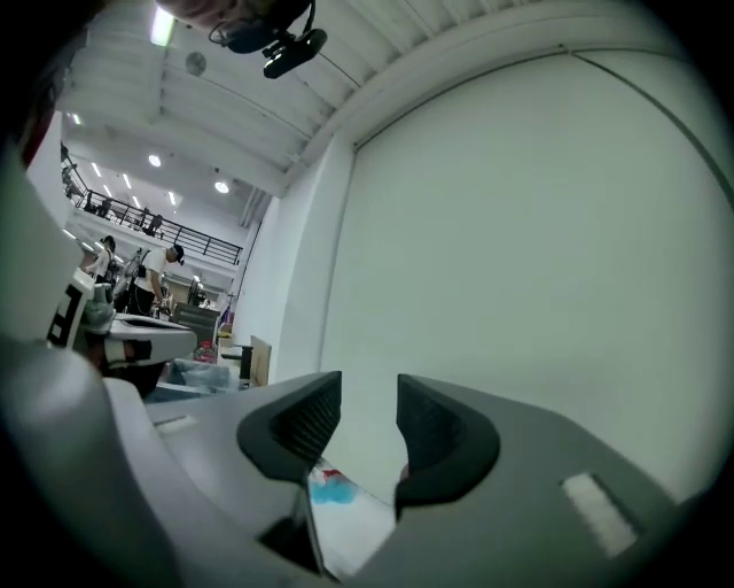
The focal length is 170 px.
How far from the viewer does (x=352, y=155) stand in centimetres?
117.5

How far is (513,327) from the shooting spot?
31.9 cm

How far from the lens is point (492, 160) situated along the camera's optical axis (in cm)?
42.4

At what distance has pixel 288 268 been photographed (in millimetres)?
830

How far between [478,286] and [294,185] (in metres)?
1.962

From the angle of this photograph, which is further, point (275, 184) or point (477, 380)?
point (275, 184)

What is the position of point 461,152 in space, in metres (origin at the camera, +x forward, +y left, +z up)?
(0.516, -0.359, 0.520)

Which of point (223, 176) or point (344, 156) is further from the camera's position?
point (223, 176)

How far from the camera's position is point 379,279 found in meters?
0.657

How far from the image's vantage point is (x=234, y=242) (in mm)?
5375

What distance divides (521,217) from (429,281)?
1.039 ft

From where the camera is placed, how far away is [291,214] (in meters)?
1.204

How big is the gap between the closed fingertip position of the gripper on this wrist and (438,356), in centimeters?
40.1

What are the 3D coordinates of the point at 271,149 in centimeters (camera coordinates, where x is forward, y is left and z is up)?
(148.1, 109.4, 154.2)

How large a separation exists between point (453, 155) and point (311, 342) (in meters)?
1.020

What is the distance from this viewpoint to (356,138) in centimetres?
115.8

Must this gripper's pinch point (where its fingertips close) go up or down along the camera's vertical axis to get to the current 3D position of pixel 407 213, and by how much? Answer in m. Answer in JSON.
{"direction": "up", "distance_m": 0.344}

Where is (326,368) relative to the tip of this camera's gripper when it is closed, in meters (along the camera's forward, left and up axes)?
(0.638, 0.189, -0.323)

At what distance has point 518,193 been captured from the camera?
35.6 cm

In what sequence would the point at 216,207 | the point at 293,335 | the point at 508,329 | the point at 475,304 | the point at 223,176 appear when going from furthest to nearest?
the point at 216,207 → the point at 223,176 → the point at 293,335 → the point at 475,304 → the point at 508,329

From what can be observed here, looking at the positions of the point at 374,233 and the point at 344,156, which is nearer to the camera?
the point at 374,233

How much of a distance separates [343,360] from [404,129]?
4.316 ft

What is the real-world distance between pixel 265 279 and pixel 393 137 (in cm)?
130.3

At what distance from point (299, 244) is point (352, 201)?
420 millimetres

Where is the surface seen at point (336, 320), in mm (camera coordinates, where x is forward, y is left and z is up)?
(777, 147, -156)

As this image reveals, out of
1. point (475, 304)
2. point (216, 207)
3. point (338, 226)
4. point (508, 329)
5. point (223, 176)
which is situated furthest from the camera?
point (216, 207)

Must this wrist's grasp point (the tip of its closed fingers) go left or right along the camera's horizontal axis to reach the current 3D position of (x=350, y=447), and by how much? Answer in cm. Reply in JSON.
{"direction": "left", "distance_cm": 6.4}
